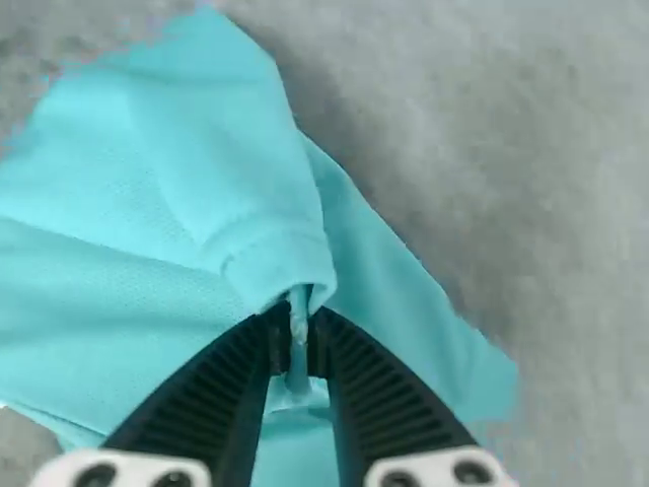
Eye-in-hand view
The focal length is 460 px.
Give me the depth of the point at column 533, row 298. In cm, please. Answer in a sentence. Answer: The point at column 533, row 298 has a depth from the camera of 24.3cm.
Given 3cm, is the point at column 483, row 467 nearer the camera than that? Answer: No
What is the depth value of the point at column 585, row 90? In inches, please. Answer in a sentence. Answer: The distance between the lens and the point at column 585, row 90 is 9.1in.
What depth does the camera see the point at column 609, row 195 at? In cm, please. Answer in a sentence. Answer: Seen from the camera, the point at column 609, row 195 lies at a depth of 24.4cm.
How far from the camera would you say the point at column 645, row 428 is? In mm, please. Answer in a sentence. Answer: The point at column 645, row 428 appears at a camera distance of 275mm.
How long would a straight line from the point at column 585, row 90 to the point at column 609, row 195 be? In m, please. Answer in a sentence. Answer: A straight line from the point at column 585, row 90 to the point at column 609, row 195 would be 0.056m long.
